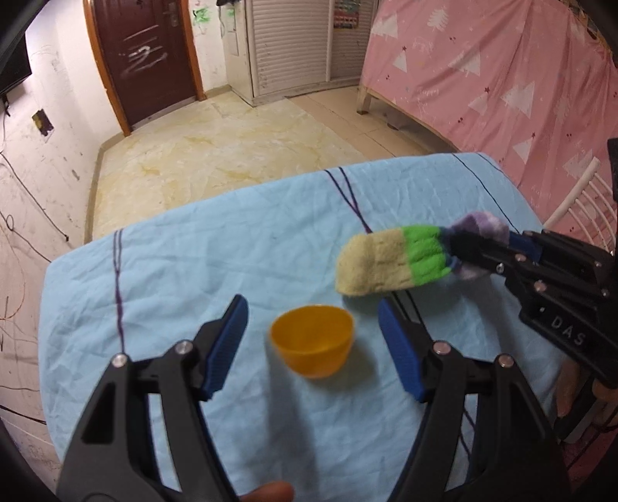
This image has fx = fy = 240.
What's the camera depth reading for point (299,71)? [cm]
165.2

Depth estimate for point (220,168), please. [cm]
129.4

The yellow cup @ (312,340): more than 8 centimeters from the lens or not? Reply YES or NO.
YES

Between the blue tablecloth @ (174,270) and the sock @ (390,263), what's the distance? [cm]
14.3

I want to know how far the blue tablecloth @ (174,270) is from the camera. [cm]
14.8

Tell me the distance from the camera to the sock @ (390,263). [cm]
12.8

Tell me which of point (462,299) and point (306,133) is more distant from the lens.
point (306,133)

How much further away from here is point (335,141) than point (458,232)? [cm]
133.0

